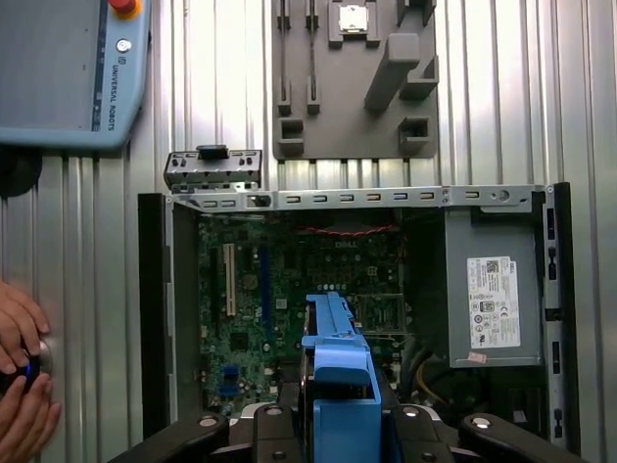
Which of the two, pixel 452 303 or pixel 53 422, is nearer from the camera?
pixel 452 303

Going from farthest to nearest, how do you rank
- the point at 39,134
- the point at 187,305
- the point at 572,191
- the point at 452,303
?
the point at 572,191, the point at 39,134, the point at 187,305, the point at 452,303

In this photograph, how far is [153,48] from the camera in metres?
0.495

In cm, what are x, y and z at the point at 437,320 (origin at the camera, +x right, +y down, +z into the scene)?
(12.0, 8.3, 35.8)

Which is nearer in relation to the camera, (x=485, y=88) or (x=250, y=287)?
(x=250, y=287)

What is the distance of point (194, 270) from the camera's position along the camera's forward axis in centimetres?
43.9

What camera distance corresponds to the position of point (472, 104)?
49.4cm

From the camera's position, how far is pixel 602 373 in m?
0.479

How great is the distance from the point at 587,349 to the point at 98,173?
25.84 inches

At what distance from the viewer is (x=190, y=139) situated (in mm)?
491

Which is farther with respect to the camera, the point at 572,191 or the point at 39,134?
the point at 572,191

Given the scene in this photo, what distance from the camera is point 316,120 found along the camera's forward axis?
0.485 meters

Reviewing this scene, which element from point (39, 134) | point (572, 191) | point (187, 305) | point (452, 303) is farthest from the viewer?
point (572, 191)

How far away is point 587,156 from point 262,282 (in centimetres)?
43.9

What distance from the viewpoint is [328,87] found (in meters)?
0.487

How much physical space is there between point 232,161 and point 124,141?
0.187 meters

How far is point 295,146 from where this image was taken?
1.504ft

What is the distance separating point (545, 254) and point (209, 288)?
353 mm

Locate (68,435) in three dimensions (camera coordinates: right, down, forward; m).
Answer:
(-0.305, 0.259, 0.482)

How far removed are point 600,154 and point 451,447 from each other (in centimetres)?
53.5

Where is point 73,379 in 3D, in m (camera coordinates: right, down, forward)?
(-0.298, 0.188, 0.483)

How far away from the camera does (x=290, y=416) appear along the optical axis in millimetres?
106

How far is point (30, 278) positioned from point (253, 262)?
287 millimetres
